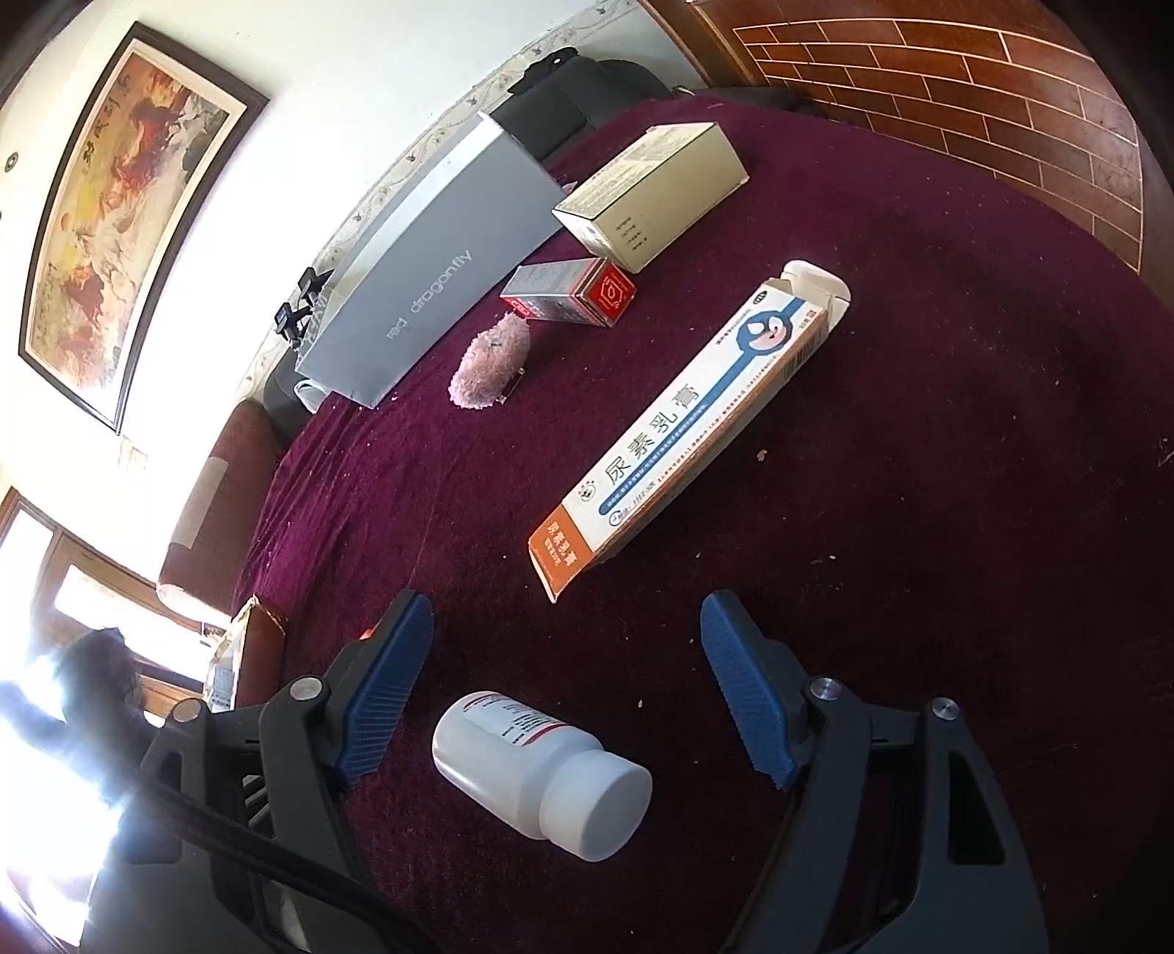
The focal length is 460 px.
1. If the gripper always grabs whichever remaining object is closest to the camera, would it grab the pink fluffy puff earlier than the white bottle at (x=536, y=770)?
no
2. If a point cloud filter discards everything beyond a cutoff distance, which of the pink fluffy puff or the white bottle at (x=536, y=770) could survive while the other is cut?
the white bottle
